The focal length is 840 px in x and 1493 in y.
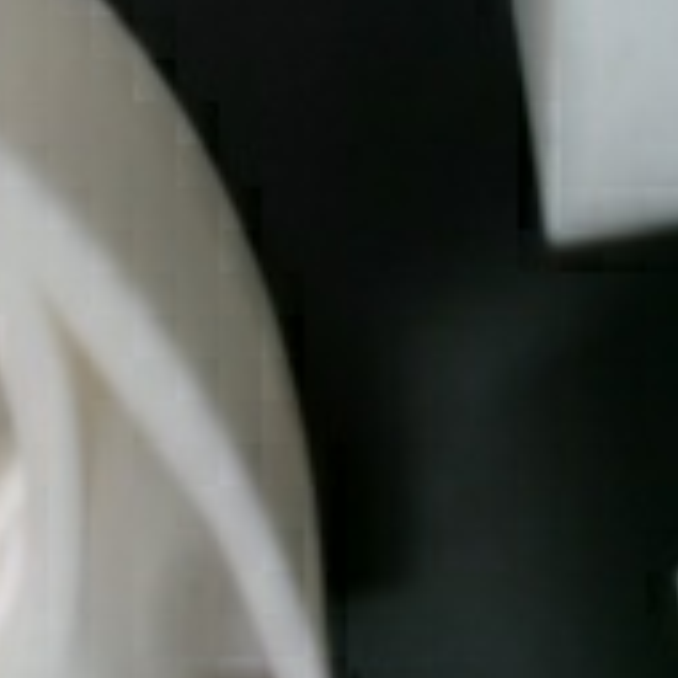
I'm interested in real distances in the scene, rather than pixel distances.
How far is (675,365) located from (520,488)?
0.70 inches

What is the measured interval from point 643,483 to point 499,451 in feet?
0.055

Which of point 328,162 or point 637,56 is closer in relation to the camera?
point 637,56

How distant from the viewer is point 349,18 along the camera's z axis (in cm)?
8.0

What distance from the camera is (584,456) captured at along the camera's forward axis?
0.313 feet

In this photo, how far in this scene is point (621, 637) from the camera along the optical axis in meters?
0.102

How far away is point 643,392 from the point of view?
9.4 centimetres

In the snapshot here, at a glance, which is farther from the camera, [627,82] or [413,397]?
[413,397]

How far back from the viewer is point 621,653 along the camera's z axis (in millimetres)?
102

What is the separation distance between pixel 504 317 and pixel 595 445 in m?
0.014

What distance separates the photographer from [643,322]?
0.303ft

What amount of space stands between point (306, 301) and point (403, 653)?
0.090ft

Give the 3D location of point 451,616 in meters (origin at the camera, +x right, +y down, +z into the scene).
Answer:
(0.013, 0.018, 0.097)

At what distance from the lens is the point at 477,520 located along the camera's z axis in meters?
0.095

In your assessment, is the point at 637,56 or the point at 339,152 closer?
the point at 637,56

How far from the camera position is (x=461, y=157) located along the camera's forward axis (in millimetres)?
85

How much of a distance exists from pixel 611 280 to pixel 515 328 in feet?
0.034

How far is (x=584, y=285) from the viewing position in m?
0.090

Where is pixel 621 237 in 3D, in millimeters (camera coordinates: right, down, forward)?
(29, -6, 89)

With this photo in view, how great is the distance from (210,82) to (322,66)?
0.42 inches

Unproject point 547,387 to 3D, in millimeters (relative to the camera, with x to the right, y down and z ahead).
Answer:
(22, 3, 93)
